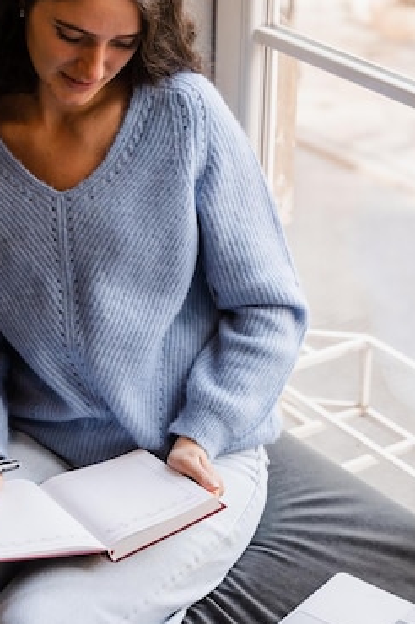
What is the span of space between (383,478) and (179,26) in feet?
2.55

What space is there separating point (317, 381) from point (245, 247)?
0.50 meters

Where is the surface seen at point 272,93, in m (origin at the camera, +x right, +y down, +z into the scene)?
(0.10, -0.33, 2.08)

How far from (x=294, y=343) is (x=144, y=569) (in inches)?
14.8

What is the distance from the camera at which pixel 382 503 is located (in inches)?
74.2

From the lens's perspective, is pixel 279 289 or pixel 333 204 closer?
pixel 279 289

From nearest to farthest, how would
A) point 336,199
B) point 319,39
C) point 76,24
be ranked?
point 76,24
point 319,39
point 336,199

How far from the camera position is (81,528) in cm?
162

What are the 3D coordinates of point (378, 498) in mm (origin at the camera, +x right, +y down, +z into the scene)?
(231, 251, 1895)

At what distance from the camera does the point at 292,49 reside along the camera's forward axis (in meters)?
1.97

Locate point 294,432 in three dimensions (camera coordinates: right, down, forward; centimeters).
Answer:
(14, 19, 223)

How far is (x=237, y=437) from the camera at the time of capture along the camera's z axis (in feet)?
5.91

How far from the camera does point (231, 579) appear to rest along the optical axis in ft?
5.79

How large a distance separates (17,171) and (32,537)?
1.50 ft

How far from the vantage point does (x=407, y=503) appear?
2.08 m

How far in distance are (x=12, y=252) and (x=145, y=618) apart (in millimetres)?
481

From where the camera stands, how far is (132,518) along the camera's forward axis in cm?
165

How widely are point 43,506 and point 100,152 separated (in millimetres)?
444

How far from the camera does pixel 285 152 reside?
7.03ft

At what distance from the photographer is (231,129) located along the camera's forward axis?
179 cm

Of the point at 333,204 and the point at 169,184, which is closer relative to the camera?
the point at 169,184

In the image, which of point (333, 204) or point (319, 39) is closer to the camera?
point (319, 39)

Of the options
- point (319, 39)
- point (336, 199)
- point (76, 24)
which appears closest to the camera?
point (76, 24)
